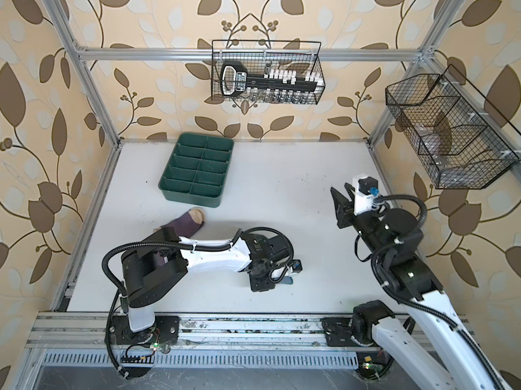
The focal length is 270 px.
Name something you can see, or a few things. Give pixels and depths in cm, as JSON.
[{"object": "green divided plastic tray", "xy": [196, 170], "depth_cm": 103.8}, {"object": "black socket set holder", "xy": [273, 85], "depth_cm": 84.7}]
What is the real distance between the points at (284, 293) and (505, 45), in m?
0.87
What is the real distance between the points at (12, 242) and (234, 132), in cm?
86.9
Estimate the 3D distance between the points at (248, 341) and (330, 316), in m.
0.25
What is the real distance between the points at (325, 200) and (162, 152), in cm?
72.1
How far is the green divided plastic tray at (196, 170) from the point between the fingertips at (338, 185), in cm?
52.8
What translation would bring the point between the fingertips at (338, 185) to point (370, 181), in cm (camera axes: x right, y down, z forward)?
1.5, -1.7, -12.9
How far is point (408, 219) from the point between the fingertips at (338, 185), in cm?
20.6
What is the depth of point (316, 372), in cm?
69.3
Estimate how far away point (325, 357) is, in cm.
71.5
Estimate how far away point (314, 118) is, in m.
1.18
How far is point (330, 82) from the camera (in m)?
1.02
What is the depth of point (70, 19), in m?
0.86
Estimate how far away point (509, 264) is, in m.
0.66
